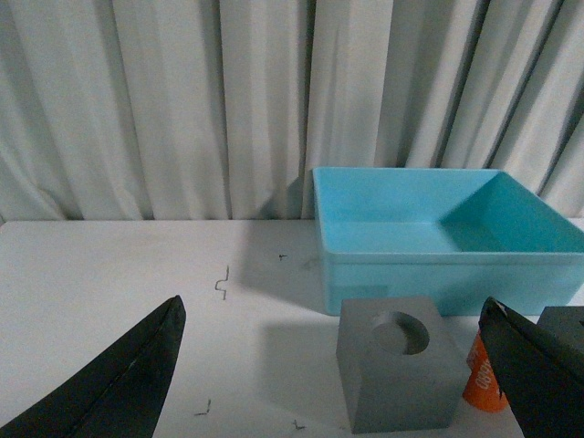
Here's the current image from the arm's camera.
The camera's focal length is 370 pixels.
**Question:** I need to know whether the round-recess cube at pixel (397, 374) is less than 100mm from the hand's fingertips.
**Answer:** no

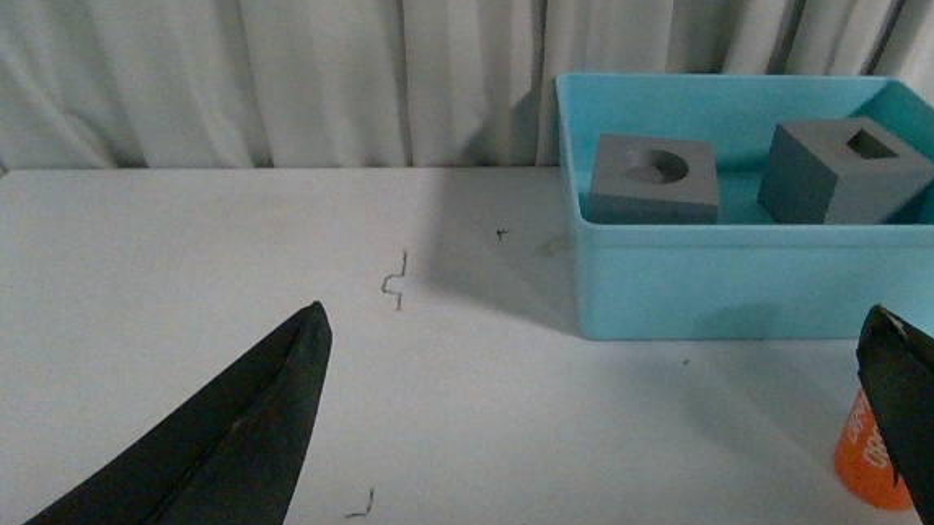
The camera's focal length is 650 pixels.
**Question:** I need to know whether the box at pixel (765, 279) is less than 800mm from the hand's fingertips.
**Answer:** yes

